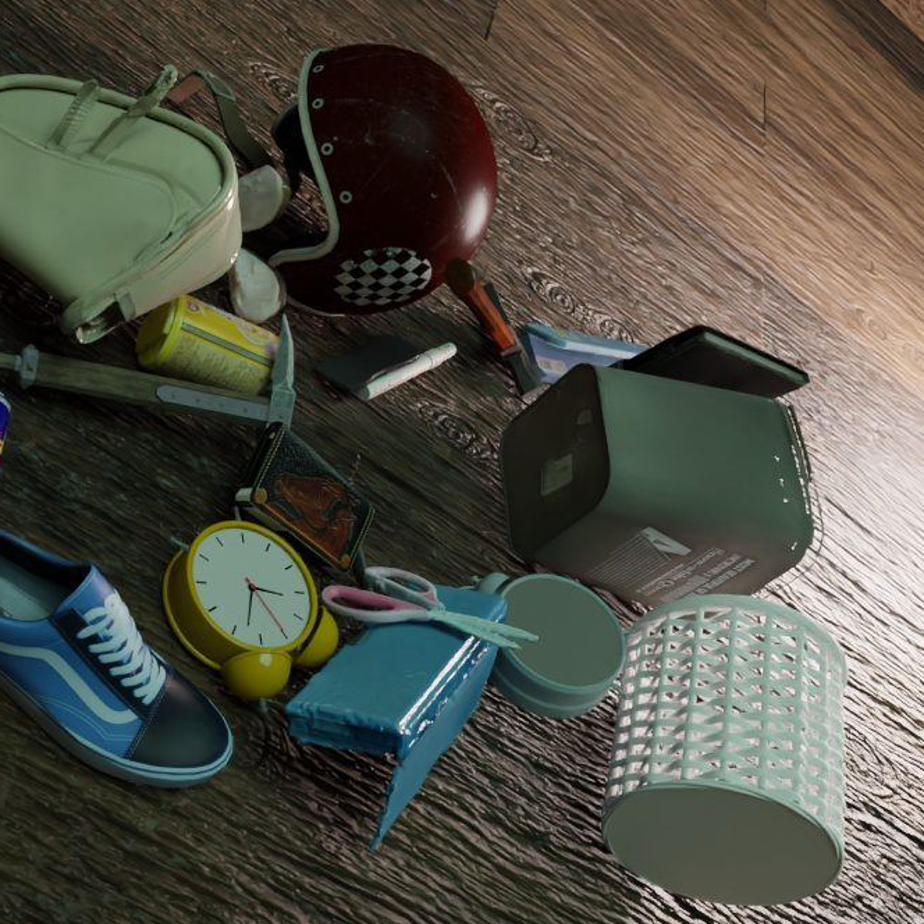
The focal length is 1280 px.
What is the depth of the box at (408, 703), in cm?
95.5
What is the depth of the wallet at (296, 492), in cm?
100.8
